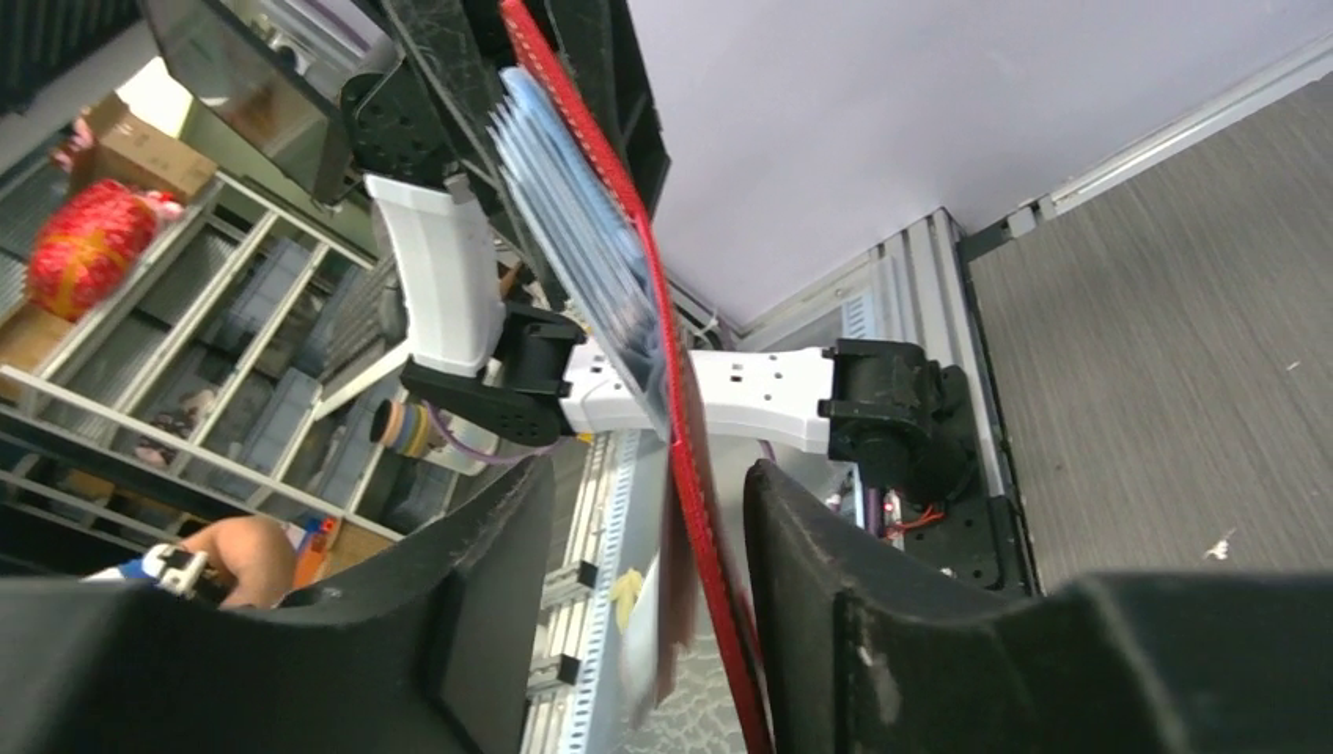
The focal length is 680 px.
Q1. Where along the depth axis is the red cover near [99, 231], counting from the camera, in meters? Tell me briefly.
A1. About 3.13 meters.

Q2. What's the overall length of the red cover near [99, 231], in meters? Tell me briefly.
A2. around 0.68 meters

